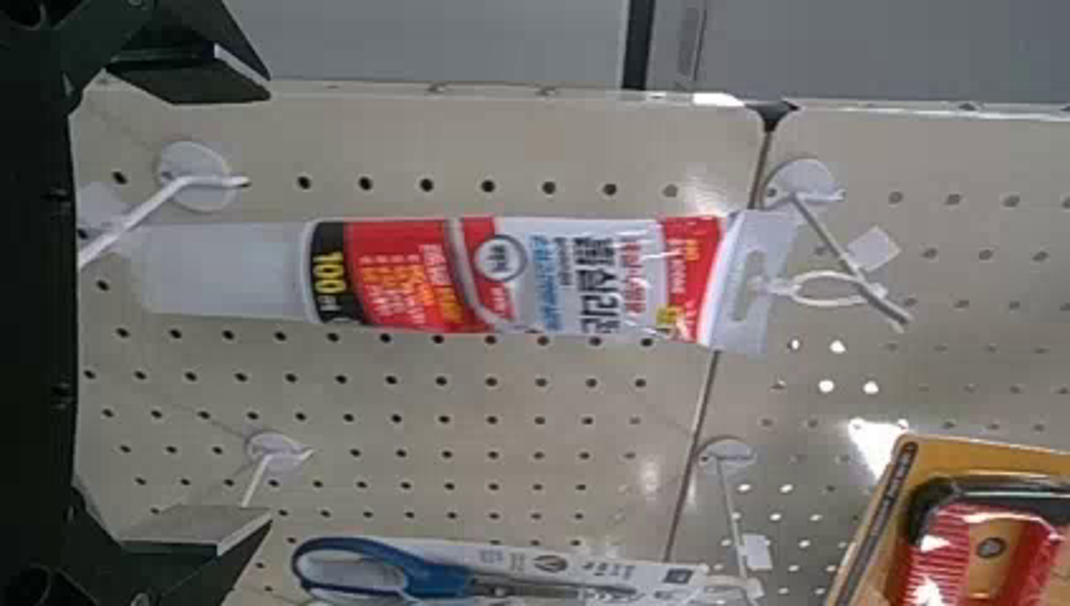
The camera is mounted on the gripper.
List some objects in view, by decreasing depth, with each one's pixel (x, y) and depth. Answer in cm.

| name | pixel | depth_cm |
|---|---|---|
| white pegboard hook | [723, 458] | 35.0 |
| white pegboard hook | [278, 453] | 33.9 |
| blue-handled scissors | [324, 566] | 26.7 |
| red tool in package | [950, 521] | 26.3 |
| white pegboard hook | [806, 185] | 25.8 |
| white pegboard hook | [193, 175] | 25.2 |
| red tool in package | [685, 279] | 17.6 |

